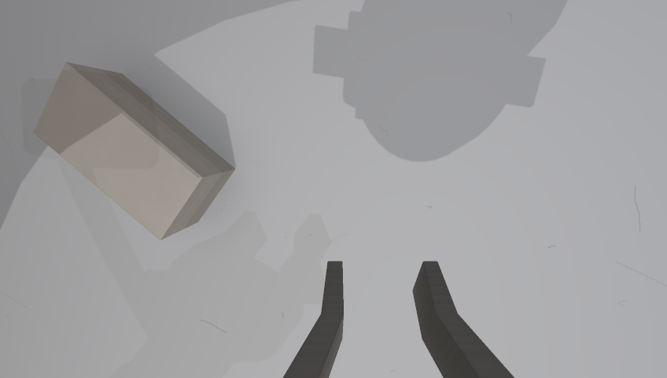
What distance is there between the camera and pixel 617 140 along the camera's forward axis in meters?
0.180

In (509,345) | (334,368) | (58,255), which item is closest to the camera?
(509,345)

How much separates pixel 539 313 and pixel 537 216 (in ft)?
0.216

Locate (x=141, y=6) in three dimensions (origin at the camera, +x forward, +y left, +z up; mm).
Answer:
(217, 133, 126)

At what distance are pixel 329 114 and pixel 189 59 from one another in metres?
0.106

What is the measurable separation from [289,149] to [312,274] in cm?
9.3

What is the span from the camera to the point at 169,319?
26.3 centimetres

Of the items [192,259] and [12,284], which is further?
[12,284]

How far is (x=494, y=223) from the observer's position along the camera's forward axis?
0.660ft

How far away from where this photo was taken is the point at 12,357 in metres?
0.307

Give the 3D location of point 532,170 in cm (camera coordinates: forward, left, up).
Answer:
(19.1, -12.2, 1.1)

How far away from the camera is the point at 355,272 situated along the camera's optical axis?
0.738ft

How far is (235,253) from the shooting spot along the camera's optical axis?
0.786ft

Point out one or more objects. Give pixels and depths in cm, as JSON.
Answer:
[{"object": "block", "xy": [131, 149], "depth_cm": 18.9}]

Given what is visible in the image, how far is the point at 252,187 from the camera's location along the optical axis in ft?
0.744

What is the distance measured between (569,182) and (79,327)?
1.334 feet

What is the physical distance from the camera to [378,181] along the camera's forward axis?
210 millimetres

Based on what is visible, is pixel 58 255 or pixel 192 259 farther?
pixel 58 255
